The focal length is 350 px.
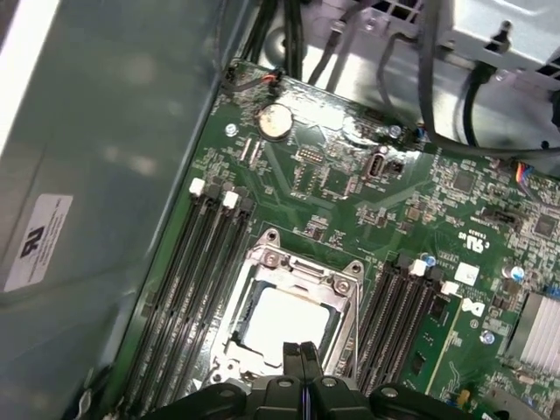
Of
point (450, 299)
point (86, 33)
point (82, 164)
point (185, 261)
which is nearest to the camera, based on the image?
point (86, 33)

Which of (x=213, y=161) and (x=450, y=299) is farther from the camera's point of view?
(x=213, y=161)

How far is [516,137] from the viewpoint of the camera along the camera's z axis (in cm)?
22.8

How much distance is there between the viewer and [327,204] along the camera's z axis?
8.42 inches

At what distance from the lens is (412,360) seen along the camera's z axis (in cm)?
20.4

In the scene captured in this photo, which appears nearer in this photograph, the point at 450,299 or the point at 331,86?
the point at 450,299

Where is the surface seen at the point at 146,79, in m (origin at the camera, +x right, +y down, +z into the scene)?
(-0.050, -0.051, 0.129)

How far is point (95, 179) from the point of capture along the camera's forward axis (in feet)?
0.399

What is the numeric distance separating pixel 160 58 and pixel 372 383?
0.210m

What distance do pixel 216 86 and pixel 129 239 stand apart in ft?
0.345

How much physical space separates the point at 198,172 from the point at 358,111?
4.18 inches

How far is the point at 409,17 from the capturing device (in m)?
0.216

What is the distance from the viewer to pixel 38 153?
0.292 feet

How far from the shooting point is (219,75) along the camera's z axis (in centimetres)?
19.1

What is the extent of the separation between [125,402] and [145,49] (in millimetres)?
200

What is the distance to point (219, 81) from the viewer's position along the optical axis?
0.692 ft

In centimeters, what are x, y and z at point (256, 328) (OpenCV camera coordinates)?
(-1.4, 6.8, 20.5)

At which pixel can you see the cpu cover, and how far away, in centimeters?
[304, 270], 20.8 centimeters
